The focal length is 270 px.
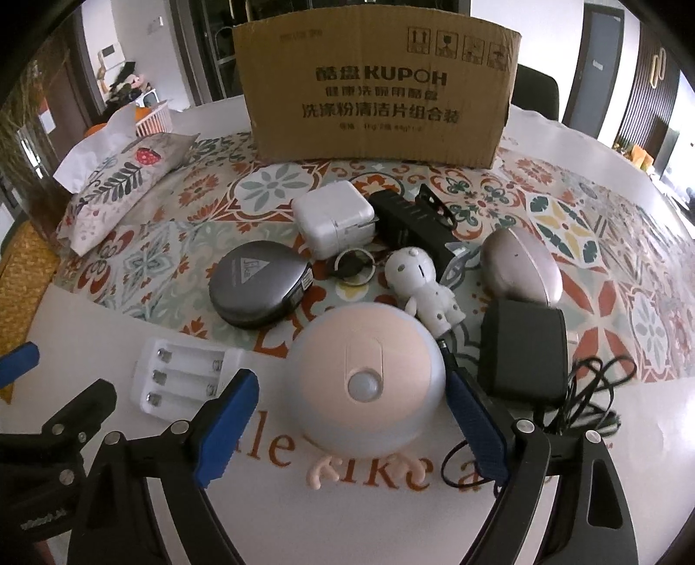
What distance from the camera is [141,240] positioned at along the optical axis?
0.658 feet

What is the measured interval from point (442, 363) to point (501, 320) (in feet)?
0.124

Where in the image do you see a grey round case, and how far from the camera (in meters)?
(261, 283), 0.131 meters

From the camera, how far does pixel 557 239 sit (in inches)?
6.88

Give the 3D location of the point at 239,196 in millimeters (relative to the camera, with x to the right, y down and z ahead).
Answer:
(-102, -95, 218)

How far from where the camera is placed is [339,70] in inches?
6.09

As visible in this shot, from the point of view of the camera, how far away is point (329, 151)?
8.94 inches

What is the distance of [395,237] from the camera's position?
160 mm

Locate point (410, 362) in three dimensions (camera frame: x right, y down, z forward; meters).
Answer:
(0.023, 0.024, 0.099)

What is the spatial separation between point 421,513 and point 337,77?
11.38 inches

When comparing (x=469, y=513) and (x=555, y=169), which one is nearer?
(x=469, y=513)

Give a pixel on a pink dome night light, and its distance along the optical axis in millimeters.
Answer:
(365, 373), 98 millimeters

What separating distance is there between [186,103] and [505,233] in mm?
1958

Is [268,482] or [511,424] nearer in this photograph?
[511,424]

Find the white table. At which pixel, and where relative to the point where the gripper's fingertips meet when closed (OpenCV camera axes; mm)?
(369, 512), offset (7, 62, -35)

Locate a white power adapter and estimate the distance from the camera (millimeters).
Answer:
(334,221), 149 millimeters

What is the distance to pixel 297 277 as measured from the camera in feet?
0.446

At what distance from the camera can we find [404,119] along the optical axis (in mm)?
191

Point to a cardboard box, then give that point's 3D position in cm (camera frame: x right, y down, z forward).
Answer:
(378, 87), at (2.2, -17.2, 16.6)

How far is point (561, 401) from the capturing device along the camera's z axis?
88mm

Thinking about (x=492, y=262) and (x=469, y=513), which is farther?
(x=492, y=262)

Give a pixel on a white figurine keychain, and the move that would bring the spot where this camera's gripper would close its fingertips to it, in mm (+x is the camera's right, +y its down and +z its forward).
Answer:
[421,286], offset (34, -43, 3)

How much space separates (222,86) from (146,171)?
1.744 metres
